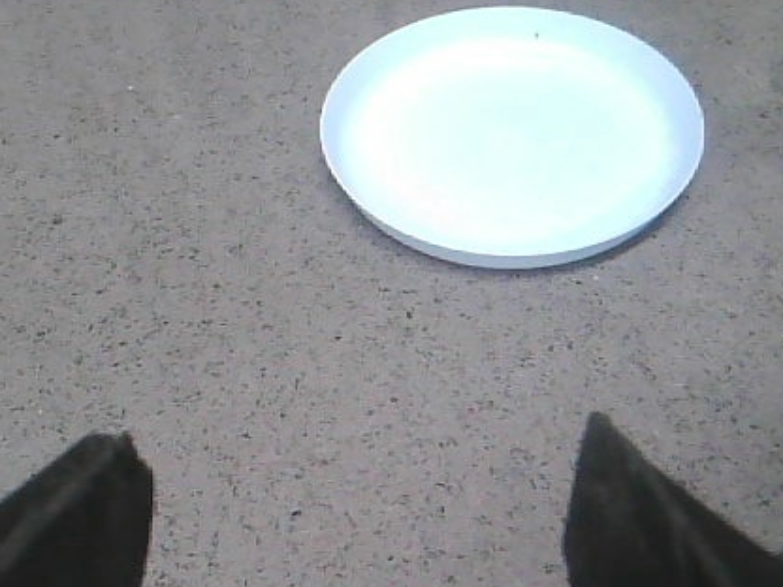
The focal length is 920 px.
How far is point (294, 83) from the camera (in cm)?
50.8
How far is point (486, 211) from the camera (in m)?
0.43
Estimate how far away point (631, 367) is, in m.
0.37
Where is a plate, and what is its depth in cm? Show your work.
Position in the image: (505, 136)
Edge pixels: (320, 138), (703, 138)
Apparent size = 703 - 320 = 383 px
Physical size ≈ 18.1 cm
Depth = focal length · physical size / apparent size = 920 · 18.1 / 383 = 43.5 cm
